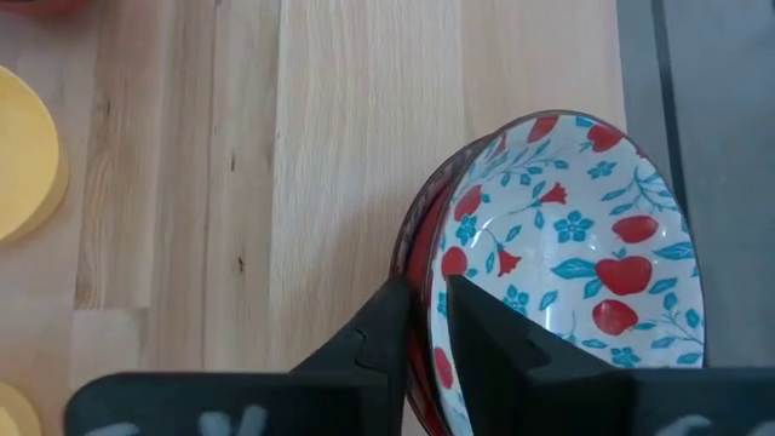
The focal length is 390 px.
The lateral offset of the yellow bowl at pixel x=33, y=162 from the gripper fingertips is 0.245 m to the left.
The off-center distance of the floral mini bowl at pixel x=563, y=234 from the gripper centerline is 0.065 m to the right.
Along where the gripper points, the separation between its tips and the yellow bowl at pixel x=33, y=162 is 0.158 m.
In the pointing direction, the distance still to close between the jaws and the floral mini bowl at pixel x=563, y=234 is 0.060 m.
